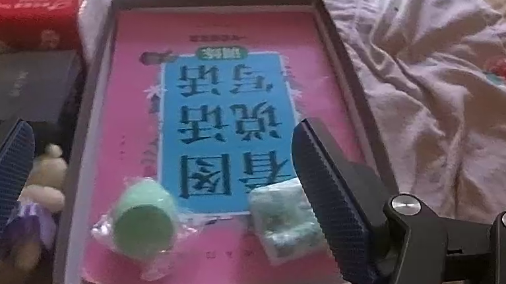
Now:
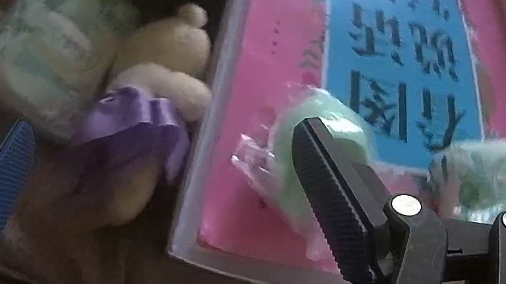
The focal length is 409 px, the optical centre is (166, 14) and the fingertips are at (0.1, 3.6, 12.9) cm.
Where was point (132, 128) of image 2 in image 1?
[15, 221]
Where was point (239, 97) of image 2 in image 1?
[98, 192]
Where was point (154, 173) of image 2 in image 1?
[36, 244]
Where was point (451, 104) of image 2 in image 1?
[272, 157]
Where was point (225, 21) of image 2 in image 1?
[76, 148]
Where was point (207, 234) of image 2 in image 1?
[87, 275]
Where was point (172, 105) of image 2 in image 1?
[40, 205]
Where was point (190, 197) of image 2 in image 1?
[70, 255]
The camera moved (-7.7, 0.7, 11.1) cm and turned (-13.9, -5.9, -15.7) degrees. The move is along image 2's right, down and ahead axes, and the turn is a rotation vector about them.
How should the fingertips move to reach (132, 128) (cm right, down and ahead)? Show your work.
In image 1: (15, 221)
Lens distortion: too large to triangulate
Depth by eye: about 12.2 cm
Right of the camera = (x - centre x) * depth / focal length = (132 - 166) * 12.2 / 409 = -1.0 cm
Down from the camera = (y - centre y) * depth / focal length = (128 - 14) * 12.2 / 409 = 3.4 cm
Offset = (right, down, depth) - fingertips = (-1.0, 3.4, 12.2) - (0.1, 3.6, 12.9) = (-1.1, -0.2, -0.7) cm
Between the fingers? yes
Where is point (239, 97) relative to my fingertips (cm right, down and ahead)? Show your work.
In image 1: (98, 192)
Lens distortion: too large to triangulate
Depth by eye: about 18.9 cm
Right of the camera: about 3.4 cm
Down from the camera: about 4.0 cm
Offset = (right, down, depth) - fingertips = (3.4, 4.0, 18.9) - (0.1, 3.6, 12.9) = (3.3, 0.4, 6.0) cm
Between the fingers? no
